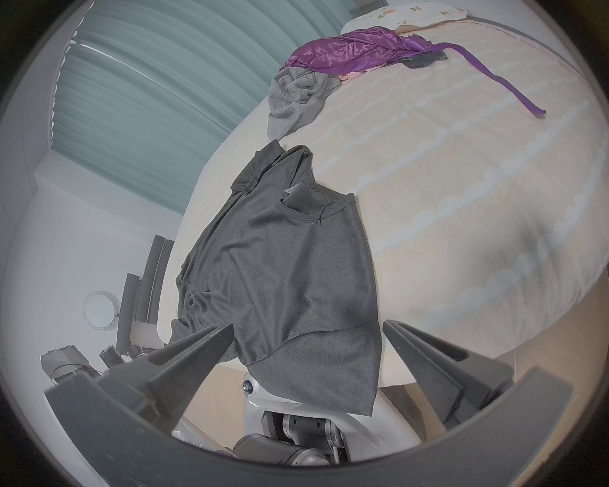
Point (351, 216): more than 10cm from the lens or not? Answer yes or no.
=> Yes
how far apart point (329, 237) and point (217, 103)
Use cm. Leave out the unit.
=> 174.2
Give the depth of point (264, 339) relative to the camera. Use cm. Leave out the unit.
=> 19.2
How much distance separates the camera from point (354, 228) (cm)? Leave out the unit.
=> 17.0
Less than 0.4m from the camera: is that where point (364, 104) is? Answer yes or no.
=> Yes
